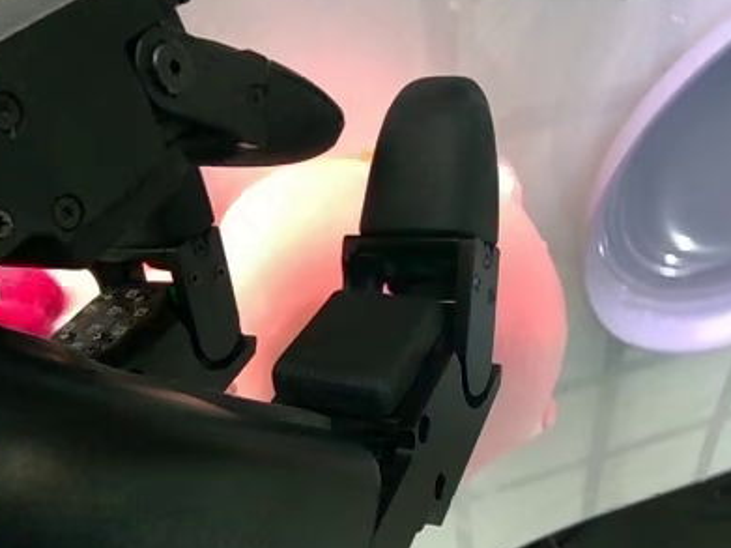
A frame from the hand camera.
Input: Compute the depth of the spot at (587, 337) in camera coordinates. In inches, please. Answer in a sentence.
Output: In camera coordinates, the spot at (587, 337) has a depth of 14.8 inches.
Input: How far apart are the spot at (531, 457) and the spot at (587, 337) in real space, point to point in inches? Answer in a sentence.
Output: A string stretched from the spot at (531, 457) to the spot at (587, 337) would measure 4.1 inches.
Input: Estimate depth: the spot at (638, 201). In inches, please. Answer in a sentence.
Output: By my estimate, the spot at (638, 201) is 12.1 inches from the camera.
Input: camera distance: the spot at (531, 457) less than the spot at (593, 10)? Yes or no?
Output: No.
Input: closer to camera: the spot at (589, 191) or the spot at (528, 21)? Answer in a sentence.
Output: Looking at the spot at (589, 191) and the spot at (528, 21), the camera sits closer to the spot at (528, 21).
